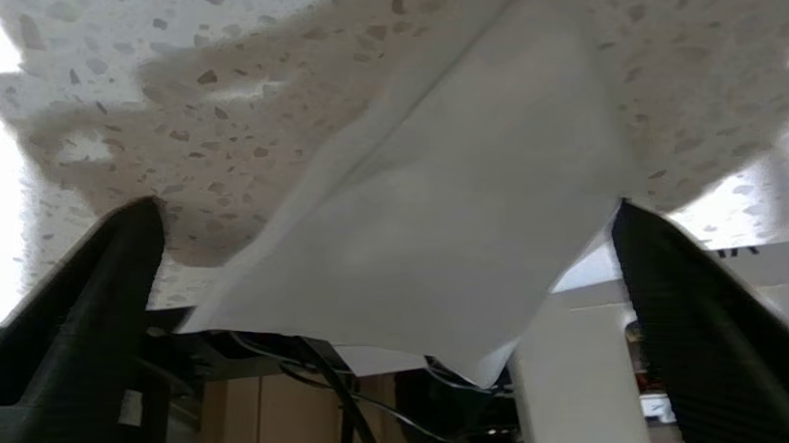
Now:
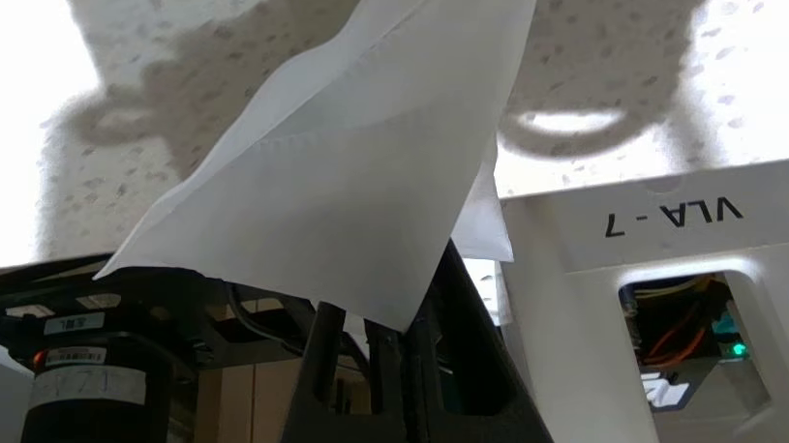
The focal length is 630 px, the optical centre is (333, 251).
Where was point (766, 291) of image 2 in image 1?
hidden
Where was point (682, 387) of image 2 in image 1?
hidden
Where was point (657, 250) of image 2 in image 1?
hidden
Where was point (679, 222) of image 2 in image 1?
hidden
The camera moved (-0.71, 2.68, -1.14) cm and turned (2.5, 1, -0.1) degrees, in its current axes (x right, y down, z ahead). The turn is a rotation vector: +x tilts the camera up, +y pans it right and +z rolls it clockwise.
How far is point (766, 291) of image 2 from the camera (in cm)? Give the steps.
Same point in image 1: hidden, so can't triangulate
Depth ≈ 26.4 cm
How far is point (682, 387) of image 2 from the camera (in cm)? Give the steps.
Same point in image 1: hidden, so can't triangulate
Depth ≈ 40.2 cm
